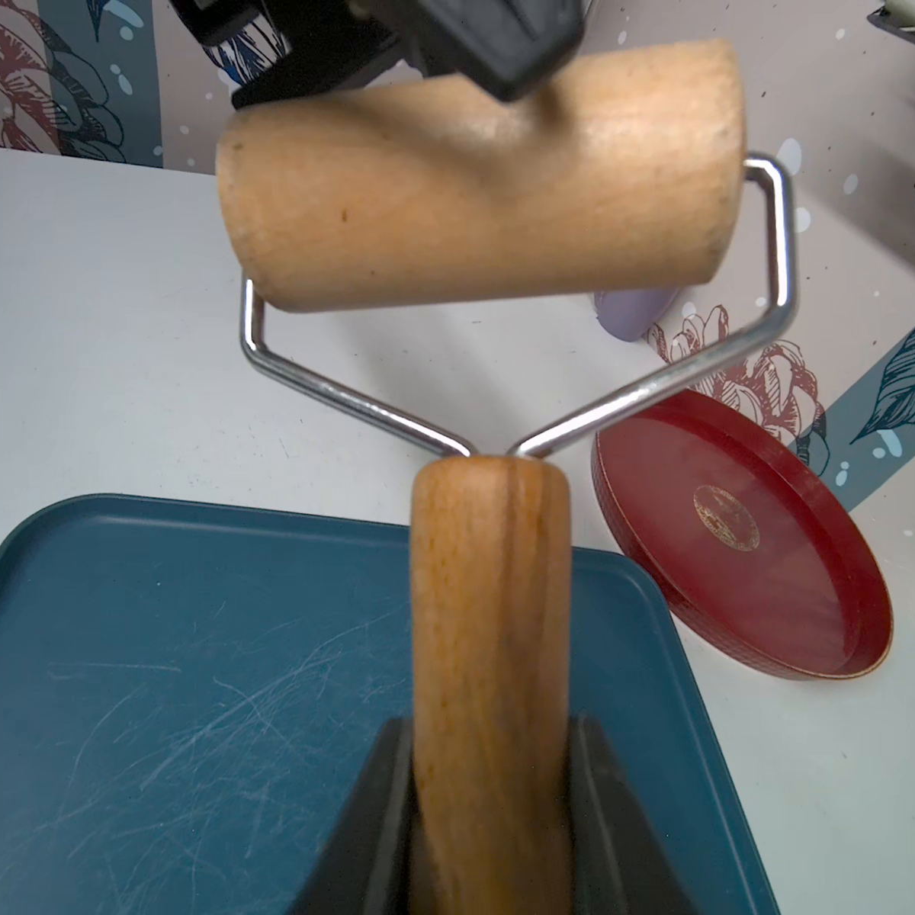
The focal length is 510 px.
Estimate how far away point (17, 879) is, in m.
0.178
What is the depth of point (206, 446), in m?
0.324
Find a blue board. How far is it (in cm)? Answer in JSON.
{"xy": [163, 688], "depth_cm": 22.9}
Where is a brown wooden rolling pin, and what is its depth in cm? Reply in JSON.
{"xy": [412, 192], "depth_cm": 9.0}
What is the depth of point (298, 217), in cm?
9.4
